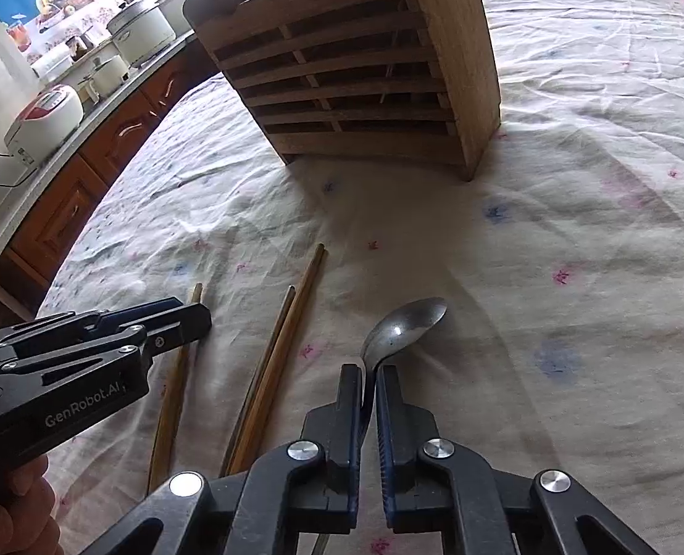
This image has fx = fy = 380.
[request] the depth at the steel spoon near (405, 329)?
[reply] The distance from the camera to the steel spoon near (405, 329) is 5.2 inches.
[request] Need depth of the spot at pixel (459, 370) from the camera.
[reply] The estimated depth of the spot at pixel (459, 370) from the camera is 4.9 inches.
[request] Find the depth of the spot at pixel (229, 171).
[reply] In this image, the depth of the spot at pixel (229, 171) is roughly 11.4 inches.
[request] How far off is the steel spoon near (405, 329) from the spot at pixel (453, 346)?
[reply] distance from the spot at pixel (453, 346) to the steel spoon near (405, 329) is roughly 0.7 inches
